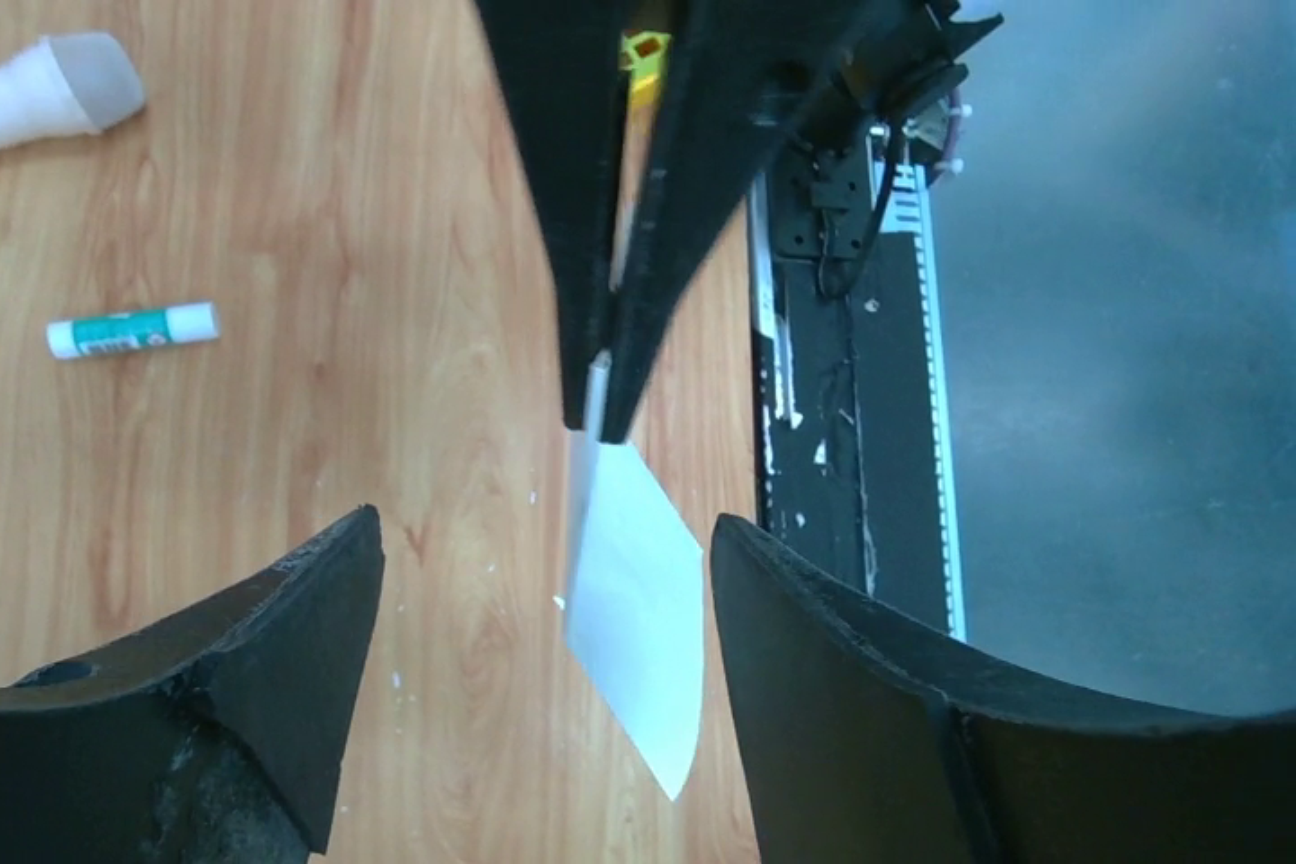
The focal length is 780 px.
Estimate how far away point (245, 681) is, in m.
0.083
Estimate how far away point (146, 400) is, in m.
0.420
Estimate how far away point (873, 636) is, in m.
0.089
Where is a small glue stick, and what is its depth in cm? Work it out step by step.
Pixel: (153, 328)
Edges: (49, 341), (217, 320)
Size in the image = √((217 - 49)² + (341 - 320)²) = 169 px
Actual size ≈ 8.4 cm
Distance = focal length × actual size / size in the image = 780 × 8.4 / 169 = 38.8 cm
